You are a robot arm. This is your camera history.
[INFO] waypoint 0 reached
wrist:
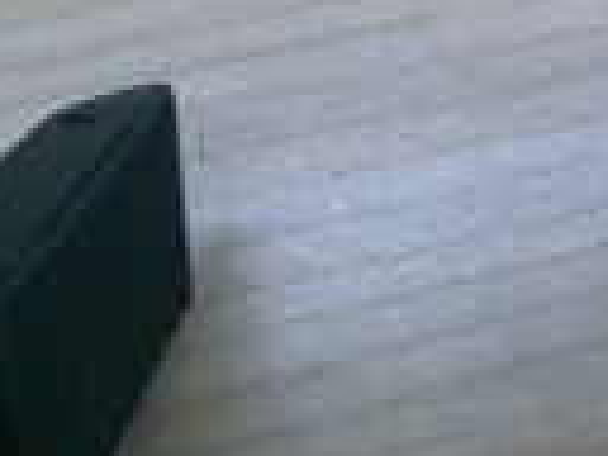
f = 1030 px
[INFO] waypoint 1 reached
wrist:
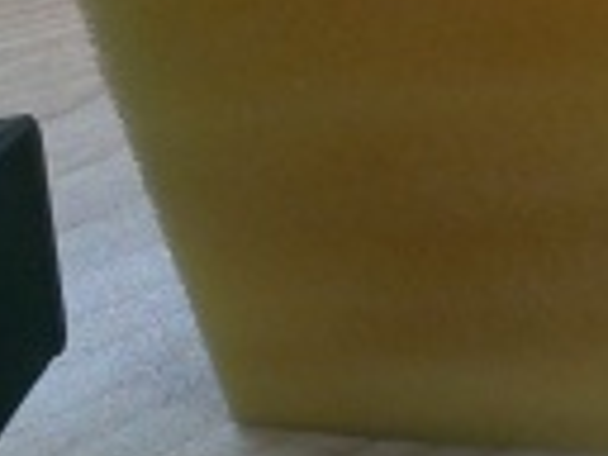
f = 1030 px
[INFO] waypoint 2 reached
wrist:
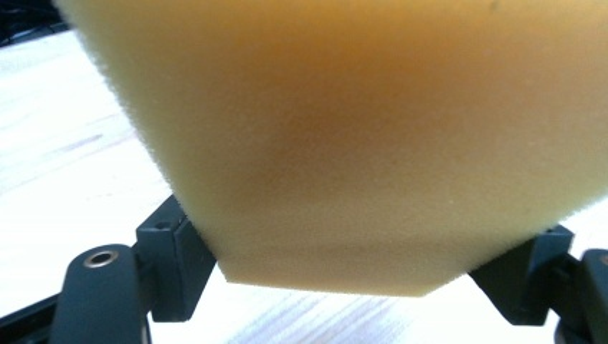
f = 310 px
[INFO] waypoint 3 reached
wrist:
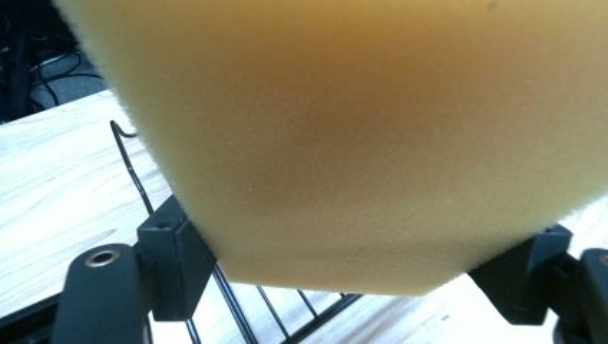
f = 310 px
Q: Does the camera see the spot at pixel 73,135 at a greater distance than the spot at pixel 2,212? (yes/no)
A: Yes.
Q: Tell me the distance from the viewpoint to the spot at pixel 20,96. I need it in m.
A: 1.175 m.
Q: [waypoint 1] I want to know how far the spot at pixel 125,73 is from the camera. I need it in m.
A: 0.067 m.
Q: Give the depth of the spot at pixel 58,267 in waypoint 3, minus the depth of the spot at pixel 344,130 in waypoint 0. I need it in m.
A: 0.102 m.
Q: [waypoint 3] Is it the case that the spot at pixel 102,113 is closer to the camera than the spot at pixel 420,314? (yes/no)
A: No.
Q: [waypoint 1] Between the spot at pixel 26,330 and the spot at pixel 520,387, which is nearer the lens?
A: The spot at pixel 26,330.
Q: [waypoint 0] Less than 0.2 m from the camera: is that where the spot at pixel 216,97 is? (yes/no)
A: Yes.
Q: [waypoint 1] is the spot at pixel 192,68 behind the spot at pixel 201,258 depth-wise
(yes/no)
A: No.
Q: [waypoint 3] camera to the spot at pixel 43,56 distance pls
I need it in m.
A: 1.519 m.
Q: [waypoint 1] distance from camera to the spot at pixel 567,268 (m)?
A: 0.085 m.
